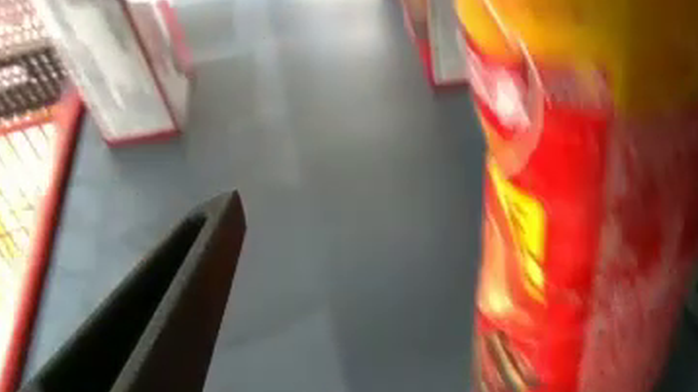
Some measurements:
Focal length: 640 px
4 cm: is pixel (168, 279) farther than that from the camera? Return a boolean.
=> True
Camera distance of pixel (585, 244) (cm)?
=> 13.5 cm
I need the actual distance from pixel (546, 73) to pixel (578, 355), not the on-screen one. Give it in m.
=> 0.084 m
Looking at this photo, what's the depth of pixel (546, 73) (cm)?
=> 11.3 cm
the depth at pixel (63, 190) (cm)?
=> 38.9 cm
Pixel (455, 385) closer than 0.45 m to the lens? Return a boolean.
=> True
